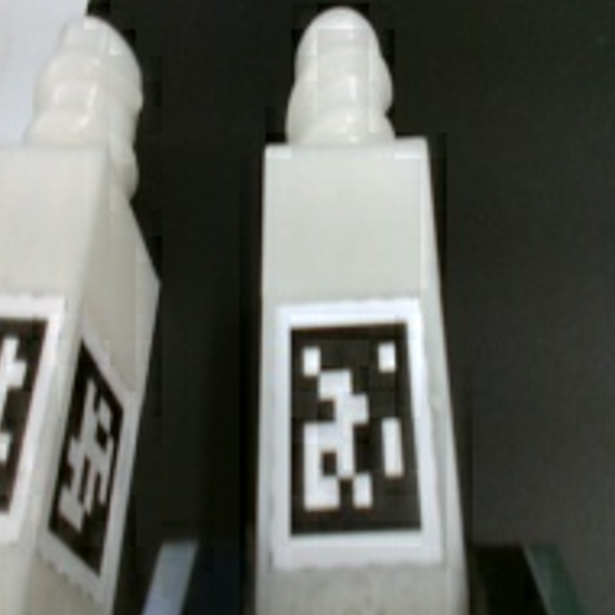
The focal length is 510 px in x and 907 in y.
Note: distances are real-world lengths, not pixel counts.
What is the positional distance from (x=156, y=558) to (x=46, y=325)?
0.115ft

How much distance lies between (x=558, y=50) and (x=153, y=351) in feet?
0.373

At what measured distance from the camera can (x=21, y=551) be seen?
0.080 meters

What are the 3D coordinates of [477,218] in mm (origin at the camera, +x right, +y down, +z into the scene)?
(41, -12, 123)

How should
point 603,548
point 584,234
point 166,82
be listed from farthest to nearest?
point 166,82, point 584,234, point 603,548

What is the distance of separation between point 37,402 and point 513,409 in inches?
3.61

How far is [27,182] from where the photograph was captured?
0.099 m

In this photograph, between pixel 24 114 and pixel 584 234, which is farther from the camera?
pixel 24 114

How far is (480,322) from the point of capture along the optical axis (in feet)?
0.379

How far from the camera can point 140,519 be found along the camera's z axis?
4.30 inches

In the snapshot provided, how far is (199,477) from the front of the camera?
0.364 feet

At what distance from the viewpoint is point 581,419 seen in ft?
0.352

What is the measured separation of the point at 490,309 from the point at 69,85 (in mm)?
98

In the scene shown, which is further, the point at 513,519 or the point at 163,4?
the point at 163,4

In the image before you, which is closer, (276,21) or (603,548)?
(603,548)

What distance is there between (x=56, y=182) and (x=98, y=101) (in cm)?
1.9

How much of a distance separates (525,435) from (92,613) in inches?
3.48

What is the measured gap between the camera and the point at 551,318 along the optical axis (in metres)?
0.114

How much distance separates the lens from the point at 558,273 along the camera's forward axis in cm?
11.7

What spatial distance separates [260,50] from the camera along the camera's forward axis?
5.72 inches

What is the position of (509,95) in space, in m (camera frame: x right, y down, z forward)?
(0.053, -0.031, 0.133)

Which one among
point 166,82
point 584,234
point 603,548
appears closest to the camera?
point 603,548

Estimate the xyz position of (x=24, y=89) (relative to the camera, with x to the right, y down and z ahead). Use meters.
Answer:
(-0.080, -0.035, 0.148)
